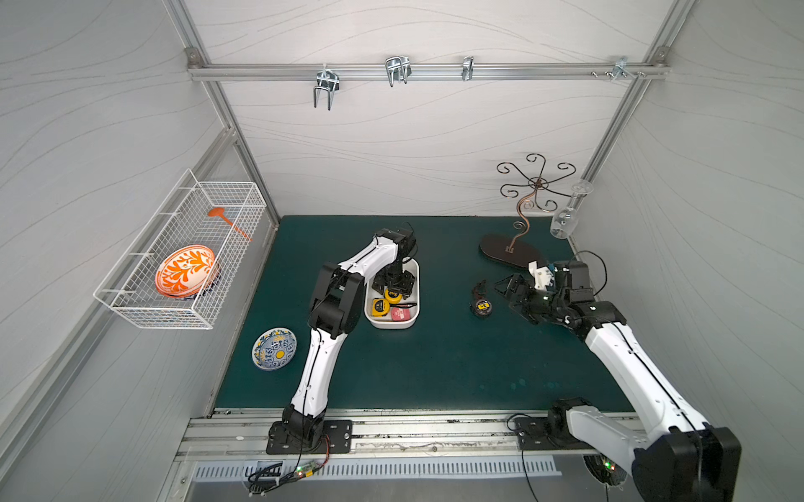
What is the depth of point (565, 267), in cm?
62.7
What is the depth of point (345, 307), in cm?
60.1
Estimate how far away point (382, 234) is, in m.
0.783
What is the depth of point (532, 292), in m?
0.713
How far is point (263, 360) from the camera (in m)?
0.848
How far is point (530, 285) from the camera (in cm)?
71.2
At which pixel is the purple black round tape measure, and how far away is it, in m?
(483, 306), 0.944 m
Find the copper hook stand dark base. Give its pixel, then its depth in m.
(516, 249), 1.109 m
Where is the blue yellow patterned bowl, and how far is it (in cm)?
(277, 346), 88.5 cm
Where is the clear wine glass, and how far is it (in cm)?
(563, 221), 90.5 cm
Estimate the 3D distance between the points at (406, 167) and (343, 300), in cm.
64.0
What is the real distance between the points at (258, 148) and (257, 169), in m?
0.083
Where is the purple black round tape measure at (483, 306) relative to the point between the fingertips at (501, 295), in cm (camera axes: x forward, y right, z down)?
13.8, -1.4, 5.7
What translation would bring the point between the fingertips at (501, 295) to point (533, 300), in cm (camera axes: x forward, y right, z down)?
-10.7, 4.0, -0.5
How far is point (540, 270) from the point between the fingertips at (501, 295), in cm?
11.9
